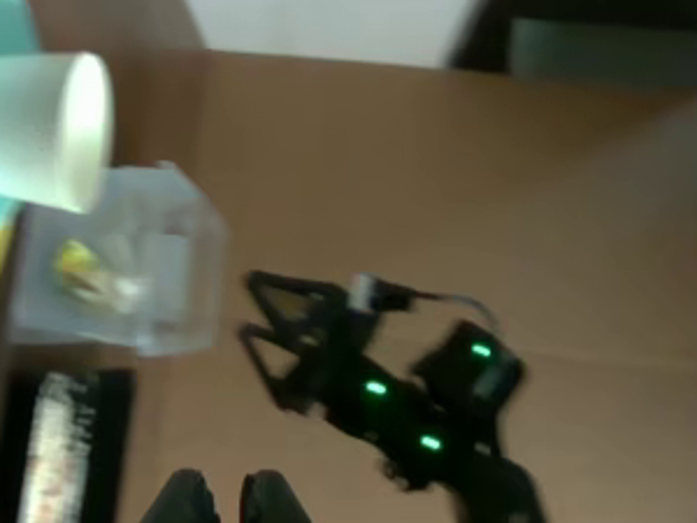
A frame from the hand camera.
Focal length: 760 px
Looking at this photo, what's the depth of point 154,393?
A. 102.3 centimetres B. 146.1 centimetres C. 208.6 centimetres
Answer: A
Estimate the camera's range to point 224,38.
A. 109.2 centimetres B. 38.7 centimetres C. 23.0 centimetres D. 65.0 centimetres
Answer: A
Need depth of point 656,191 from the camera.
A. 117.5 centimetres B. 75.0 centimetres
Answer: A
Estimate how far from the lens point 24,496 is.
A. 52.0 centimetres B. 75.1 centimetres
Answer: A
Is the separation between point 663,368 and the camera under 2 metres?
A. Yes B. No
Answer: A
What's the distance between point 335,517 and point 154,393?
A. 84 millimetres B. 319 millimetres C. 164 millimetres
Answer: B
